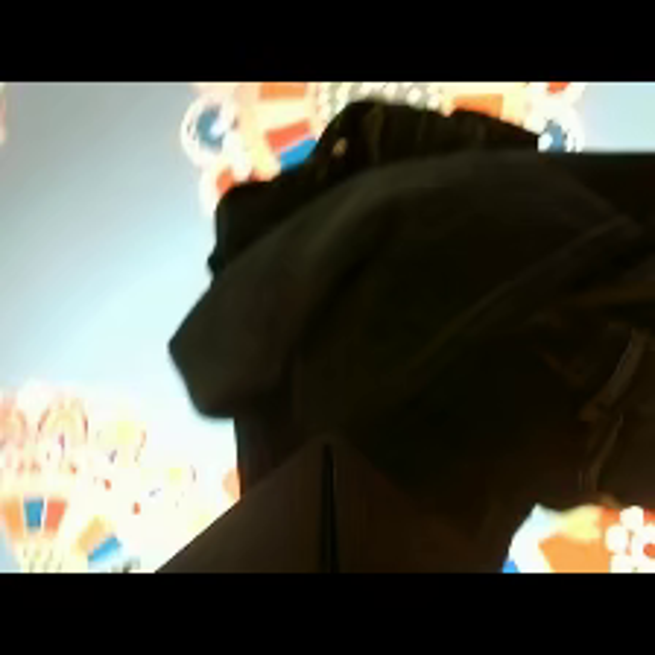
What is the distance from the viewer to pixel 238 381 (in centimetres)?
37.6

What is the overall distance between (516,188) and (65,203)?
1.161 ft

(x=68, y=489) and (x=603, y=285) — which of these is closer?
(x=603, y=285)

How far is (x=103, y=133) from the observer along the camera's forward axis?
55.7cm

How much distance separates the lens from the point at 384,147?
42.7 centimetres

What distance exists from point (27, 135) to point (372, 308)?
0.371m

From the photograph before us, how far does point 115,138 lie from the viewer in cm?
55.4

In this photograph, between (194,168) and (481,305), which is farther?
(194,168)

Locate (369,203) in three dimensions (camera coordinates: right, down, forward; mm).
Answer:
(32, -67, 347)

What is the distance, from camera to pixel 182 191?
53.5 centimetres

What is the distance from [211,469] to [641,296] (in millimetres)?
297

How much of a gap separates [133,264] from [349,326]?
0.787 ft

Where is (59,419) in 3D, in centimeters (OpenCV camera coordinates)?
(-18.1, 5.9, 51.9)

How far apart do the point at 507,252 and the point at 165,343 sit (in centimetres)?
26.9

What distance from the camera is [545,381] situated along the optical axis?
1.188 ft

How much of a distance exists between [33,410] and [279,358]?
253 millimetres

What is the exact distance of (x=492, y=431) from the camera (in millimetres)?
366

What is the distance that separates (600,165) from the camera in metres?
0.427

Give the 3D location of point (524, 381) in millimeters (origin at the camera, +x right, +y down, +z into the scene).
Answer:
(113, 22, 361)

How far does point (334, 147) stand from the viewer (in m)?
0.457

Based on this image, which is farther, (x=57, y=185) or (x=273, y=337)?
(x=57, y=185)
